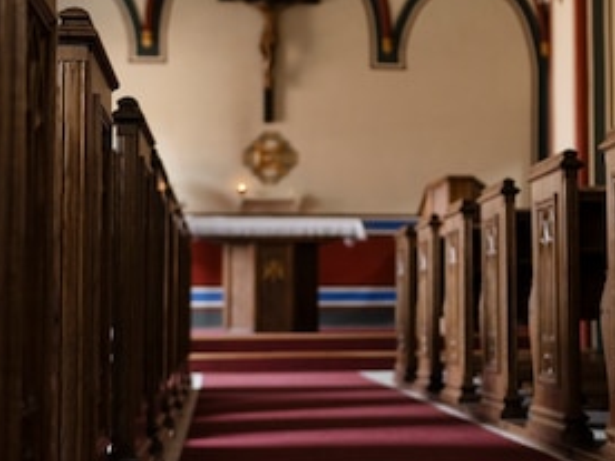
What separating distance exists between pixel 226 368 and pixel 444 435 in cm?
512

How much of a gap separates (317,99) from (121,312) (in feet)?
38.4

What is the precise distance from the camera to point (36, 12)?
2.32 meters

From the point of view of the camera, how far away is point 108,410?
381 cm

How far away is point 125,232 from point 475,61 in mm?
12046

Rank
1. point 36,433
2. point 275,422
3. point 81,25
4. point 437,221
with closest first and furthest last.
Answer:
point 36,433, point 81,25, point 275,422, point 437,221

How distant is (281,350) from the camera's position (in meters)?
11.3

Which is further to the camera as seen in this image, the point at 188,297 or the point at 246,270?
the point at 246,270

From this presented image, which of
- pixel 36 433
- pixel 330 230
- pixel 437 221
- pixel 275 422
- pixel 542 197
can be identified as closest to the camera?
pixel 36 433

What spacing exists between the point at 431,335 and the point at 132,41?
321 inches

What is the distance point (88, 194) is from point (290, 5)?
12538mm

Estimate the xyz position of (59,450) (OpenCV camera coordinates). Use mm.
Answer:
(-546, 488, 3060)

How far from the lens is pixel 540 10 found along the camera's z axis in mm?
15400

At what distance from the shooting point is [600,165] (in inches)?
438

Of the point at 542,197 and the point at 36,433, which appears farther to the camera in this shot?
the point at 542,197

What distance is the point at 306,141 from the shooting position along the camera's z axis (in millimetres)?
15610

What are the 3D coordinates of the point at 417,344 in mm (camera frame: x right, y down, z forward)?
(764, 788, 9296)

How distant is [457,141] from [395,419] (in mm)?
9359

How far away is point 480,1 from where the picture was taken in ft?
51.3

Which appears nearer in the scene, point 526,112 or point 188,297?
point 188,297

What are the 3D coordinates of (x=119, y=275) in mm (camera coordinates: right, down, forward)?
(-561, 133, 4125)

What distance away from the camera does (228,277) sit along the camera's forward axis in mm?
12492

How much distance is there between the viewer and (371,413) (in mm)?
7038
